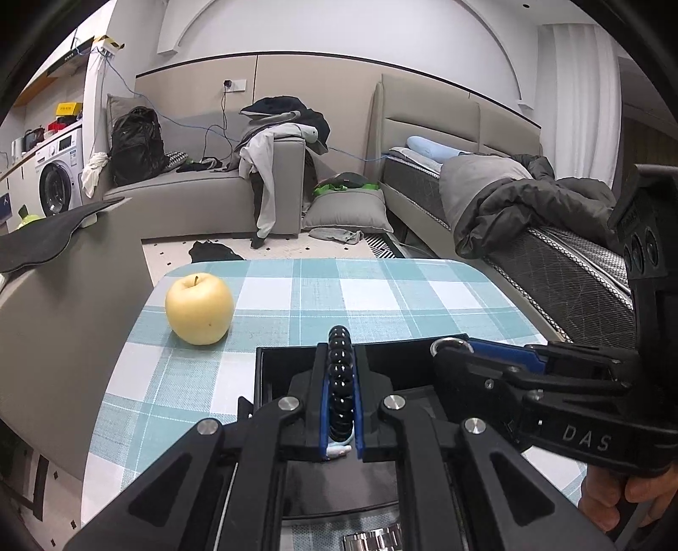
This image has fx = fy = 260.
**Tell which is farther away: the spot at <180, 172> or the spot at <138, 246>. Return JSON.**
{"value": "spot at <180, 172>"}

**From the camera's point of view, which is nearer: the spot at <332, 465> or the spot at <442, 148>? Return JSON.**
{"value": "spot at <332, 465>"}

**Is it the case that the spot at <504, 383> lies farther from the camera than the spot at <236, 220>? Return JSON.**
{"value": false}

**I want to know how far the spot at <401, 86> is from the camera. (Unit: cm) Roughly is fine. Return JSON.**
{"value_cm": 138}

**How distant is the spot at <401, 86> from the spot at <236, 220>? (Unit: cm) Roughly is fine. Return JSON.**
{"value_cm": 146}

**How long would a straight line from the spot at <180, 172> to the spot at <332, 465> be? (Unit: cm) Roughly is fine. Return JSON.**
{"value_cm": 150}

